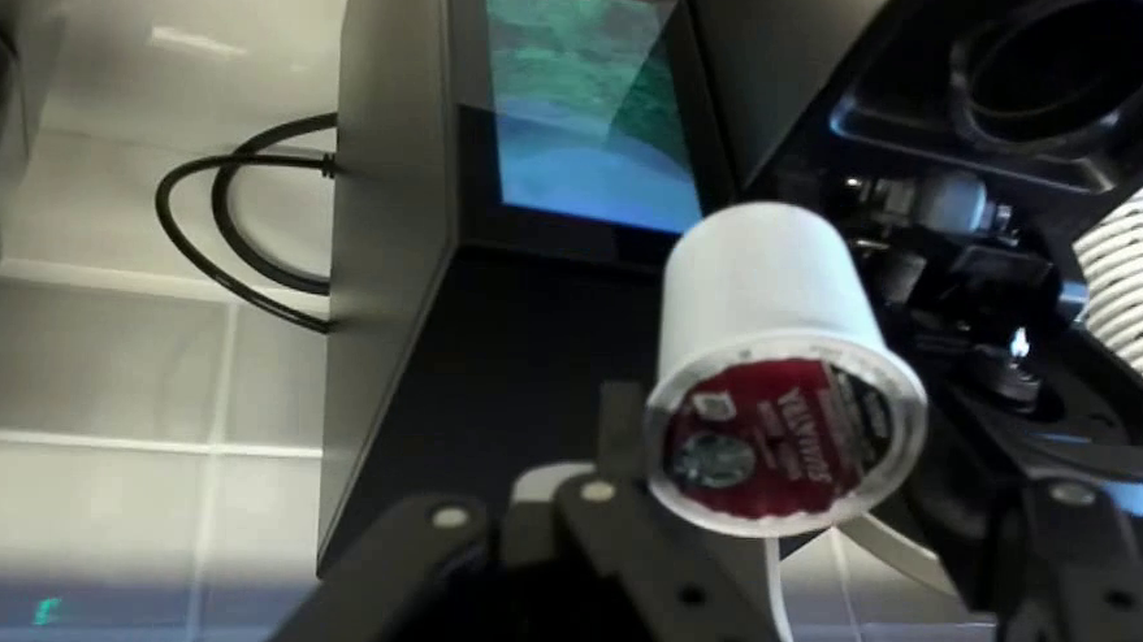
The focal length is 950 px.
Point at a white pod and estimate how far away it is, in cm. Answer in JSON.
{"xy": [780, 361], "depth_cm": 14.6}
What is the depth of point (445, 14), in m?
0.257
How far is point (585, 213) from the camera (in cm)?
23.4
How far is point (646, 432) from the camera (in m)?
0.146
